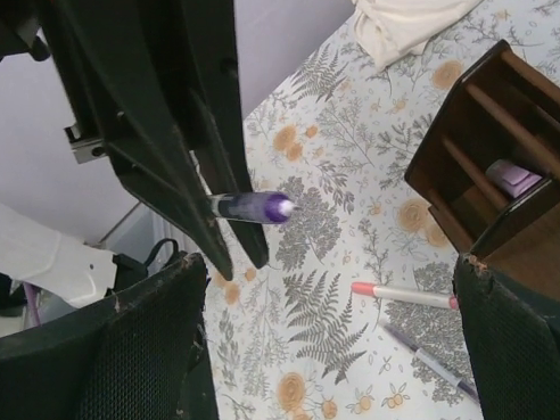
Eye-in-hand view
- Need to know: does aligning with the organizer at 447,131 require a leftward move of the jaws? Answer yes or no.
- No.
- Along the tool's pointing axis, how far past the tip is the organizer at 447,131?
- Roughly 0.206 meters.
